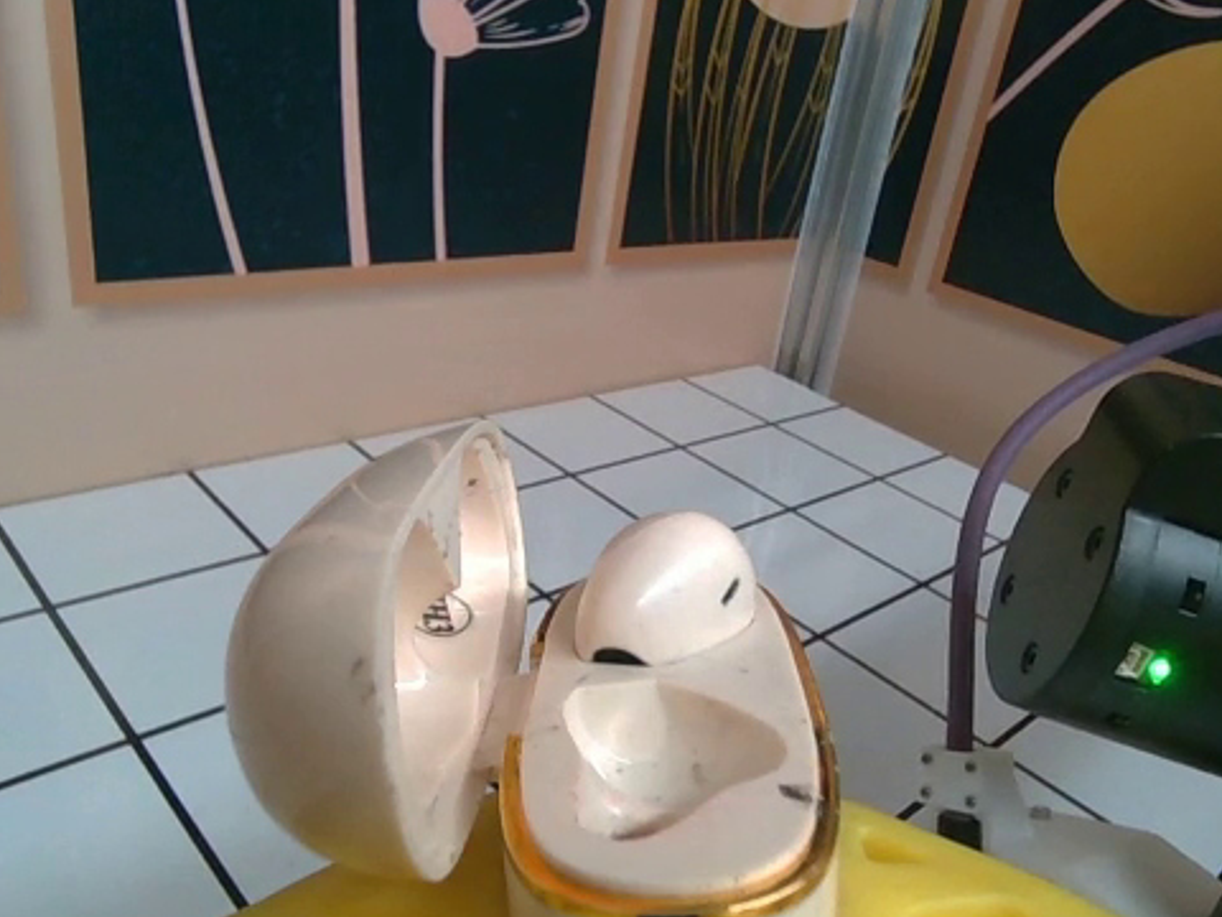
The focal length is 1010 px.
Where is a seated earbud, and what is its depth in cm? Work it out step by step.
Location: (658, 589)
Endpoints: (581, 588), (754, 588)
Size in pixels = 754 - 581 = 173 px
True size: about 1.5 cm
Depth = focal length * true size / size in pixels = 1010 * 1.5 / 173 = 8.8 cm
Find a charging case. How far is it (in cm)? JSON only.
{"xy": [658, 895], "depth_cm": 5.7}
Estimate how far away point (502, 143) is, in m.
0.618
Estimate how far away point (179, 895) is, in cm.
32.1
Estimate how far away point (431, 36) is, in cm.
55.7
